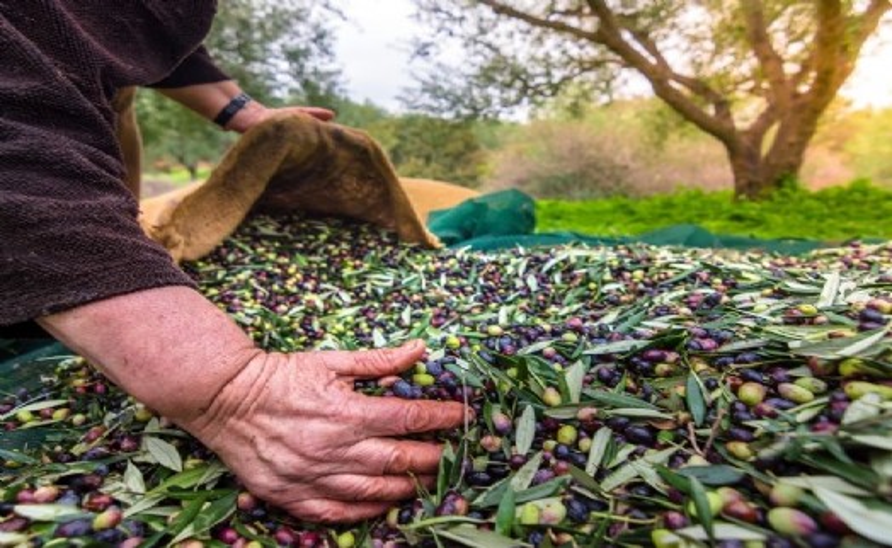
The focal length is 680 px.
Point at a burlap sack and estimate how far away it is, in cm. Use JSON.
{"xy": [297, 186], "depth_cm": 164.3}
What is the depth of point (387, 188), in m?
1.671
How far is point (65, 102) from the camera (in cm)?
80.8
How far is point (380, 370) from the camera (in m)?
0.837
